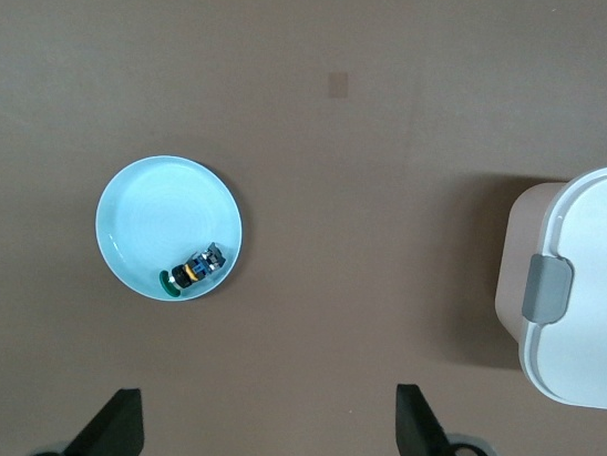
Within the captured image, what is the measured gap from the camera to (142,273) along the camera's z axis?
0.553m

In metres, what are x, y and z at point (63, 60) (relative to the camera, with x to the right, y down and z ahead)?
(-0.293, -0.204, 0.519)

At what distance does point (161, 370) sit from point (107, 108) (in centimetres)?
35.1

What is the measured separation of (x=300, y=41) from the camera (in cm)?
51.0

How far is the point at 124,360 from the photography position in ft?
1.913

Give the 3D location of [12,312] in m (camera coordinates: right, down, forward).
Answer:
(-0.397, 0.115, 0.575)

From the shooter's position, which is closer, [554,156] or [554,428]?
[554,156]

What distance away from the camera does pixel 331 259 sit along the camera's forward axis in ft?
1.814

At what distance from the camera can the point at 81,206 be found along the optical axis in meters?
0.549

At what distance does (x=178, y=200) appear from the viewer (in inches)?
21.39

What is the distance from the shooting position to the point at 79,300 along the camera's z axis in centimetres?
57.0

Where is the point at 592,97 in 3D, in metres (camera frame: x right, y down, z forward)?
(0.345, -0.156, 0.513)

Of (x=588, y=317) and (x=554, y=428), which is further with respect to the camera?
(x=554, y=428)

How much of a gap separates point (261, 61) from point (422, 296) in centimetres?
35.7

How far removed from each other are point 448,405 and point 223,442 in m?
0.318

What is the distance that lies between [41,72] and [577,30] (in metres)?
0.643

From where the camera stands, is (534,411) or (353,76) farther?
(534,411)

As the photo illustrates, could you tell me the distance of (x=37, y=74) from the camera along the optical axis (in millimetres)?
522

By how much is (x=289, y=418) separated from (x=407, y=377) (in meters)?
0.172

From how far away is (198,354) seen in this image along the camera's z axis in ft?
1.901

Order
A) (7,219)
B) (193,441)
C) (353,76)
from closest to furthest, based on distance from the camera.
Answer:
(353,76) → (7,219) → (193,441)

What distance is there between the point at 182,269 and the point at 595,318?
43.7cm

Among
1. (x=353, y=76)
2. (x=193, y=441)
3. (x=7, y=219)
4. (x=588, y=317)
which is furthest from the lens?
(x=193, y=441)
